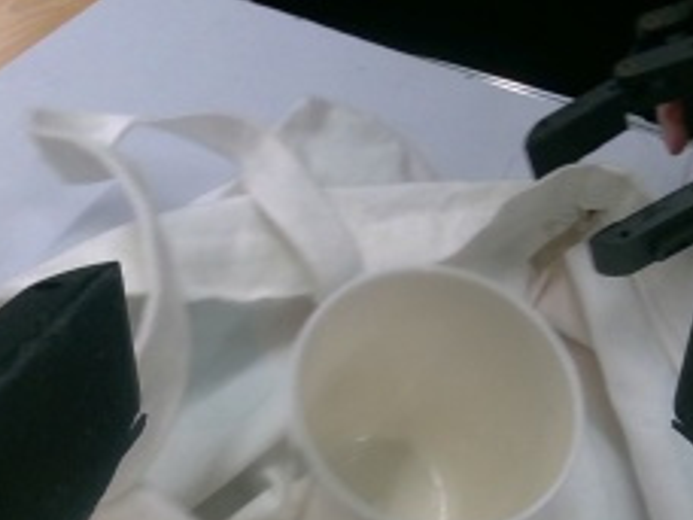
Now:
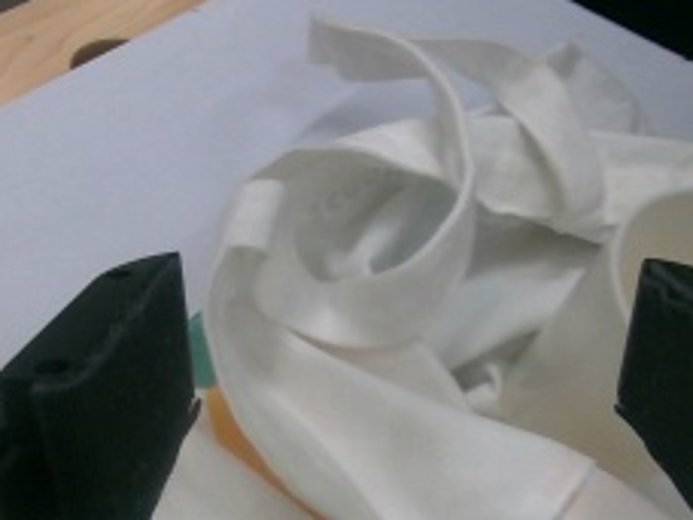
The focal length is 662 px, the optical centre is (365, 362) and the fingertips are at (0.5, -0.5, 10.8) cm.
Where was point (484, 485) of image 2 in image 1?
out of view
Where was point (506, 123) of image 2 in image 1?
[240, 203]
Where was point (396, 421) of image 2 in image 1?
out of view
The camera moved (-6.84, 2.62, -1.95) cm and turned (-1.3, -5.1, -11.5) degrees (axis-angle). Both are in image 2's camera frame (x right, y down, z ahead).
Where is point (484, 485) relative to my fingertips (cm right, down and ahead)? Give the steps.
Match in image 1: out of view, so can't triangulate
Depth ≈ 18.2 cm
Right of the camera = (x − centre x) × depth / focal length = (484 − 365) × 18.2 / 662 = 3.3 cm
Down from the camera = (y − centre y) × depth / focal length = (485 − 362) × 18.2 / 662 = 3.4 cm
Offset = (right, down, depth) − fingertips = (3.3, 3.4, 18.2) − (0.5, -0.5, 10.8) = (2.8, 3.9, 7.4) cm
Between the fingers? no
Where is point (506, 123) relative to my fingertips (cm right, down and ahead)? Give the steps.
Match in image 1: (240, 203)
Lens distortion: small
Corrected for the turn = (240, 203) rotated by (1.3, 5.1, 11.5) degrees = (335, 173)
Disparity in x = 335 − 506 = -171 px
Pixels from centre = 335 − 365 = -30 px
Depth = (focal length × move right − pixels from centre × move ahead) / disparity = (662 × (-6.84) − (-30) × (-1.95)) / (-171) = (-4528.08 − 58.5) / (-171) = -4586.58 / (-171) = 26.8 cm
Right of the camera = (x − centre x) × depth / focal length = (506 − 365) × 26.8 / 662 = 5.7 cm
Down from the camera = (y − centre y) × depth / focal length = (123 − 362) × 26.8 / 662 = -9.7 cm
Offset = (right, down, depth) − fingertips = (5.7, -9.7, 26.8) − (0.5, -0.5, 10.8) = (5.2, -9.2, 16.0) cm
Between the fingers? no
